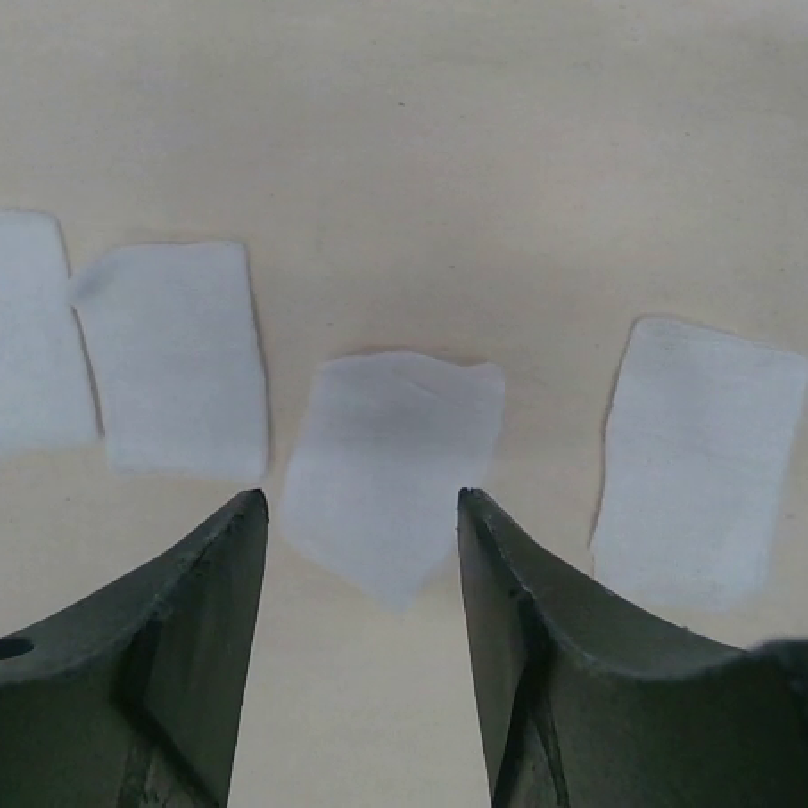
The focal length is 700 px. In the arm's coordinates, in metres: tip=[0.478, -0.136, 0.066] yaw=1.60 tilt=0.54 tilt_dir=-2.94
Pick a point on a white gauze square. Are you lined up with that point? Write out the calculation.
White gauze square: at (705, 402)
Going straight down, the gripper lands at: (385, 430)
Offset right in the picture ≈ 0.081 m
Offset up in the picture ≈ 0.012 m
Picture right, in the arm's axes = (cos(yaw), sin(yaw)) = (cos(1.60), sin(1.60)) = (-0.029, 1.000)
Picture up, in the arm's axes = (-sin(yaw), cos(yaw)) = (-1.000, -0.029)
Move = offset right × picture right + offset up × picture up = 0.081 × (-0.029, 1.000) + 0.012 × (-1.000, -0.029) = (-0.014, 0.081) m
New position = tip + move = (0.478, -0.136) + (-0.014, 0.081) = (0.464, -0.055) m
Distance to move = √((-0.014)² + 0.081²) = 0.082 m
Lined up (within 0.02 m)? 0.082 ≥ 0.02, so no
